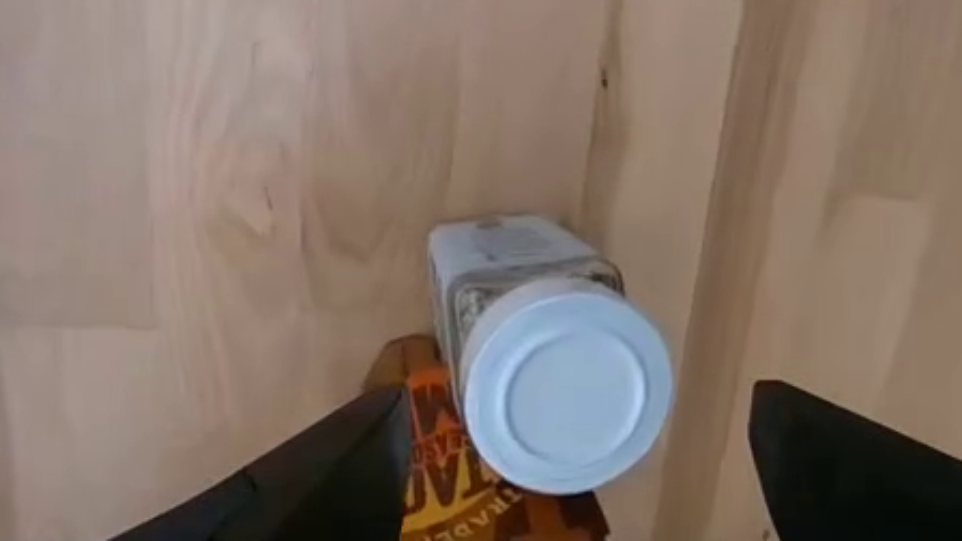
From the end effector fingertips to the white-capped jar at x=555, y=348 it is 1.2 in.
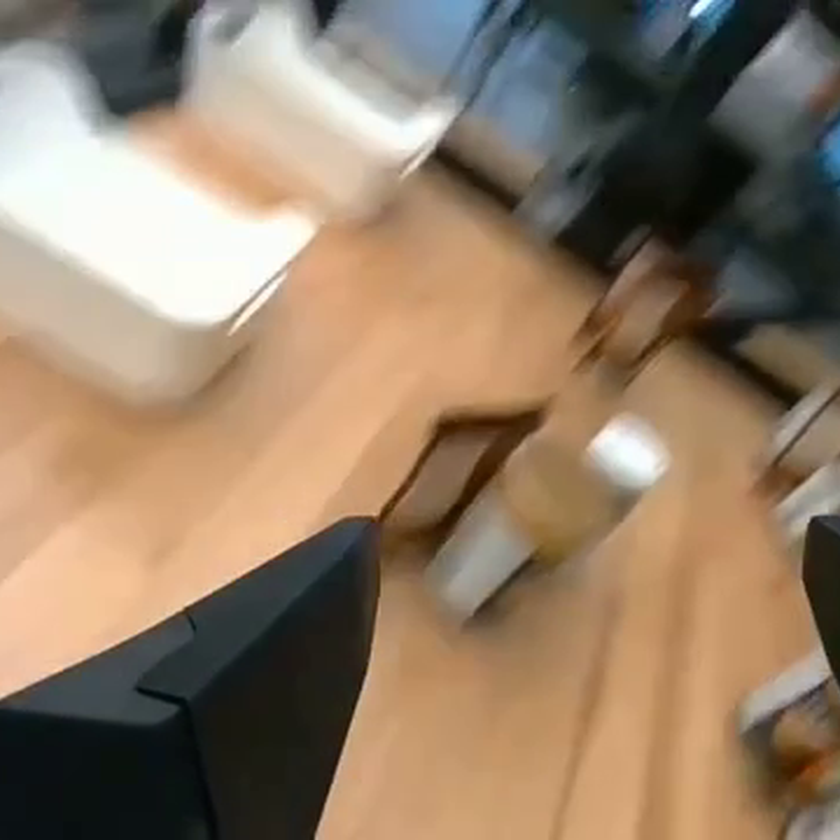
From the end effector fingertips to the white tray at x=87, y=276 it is 13.4 in.
